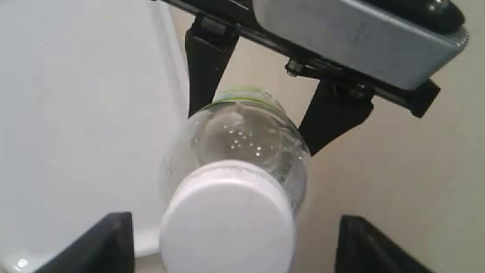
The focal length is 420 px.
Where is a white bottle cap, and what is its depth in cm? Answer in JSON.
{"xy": [228, 229], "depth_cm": 11.7}
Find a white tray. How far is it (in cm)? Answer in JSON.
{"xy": [75, 95], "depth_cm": 36.5}
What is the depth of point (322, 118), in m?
0.23
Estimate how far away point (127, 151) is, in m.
0.36
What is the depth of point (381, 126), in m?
0.34
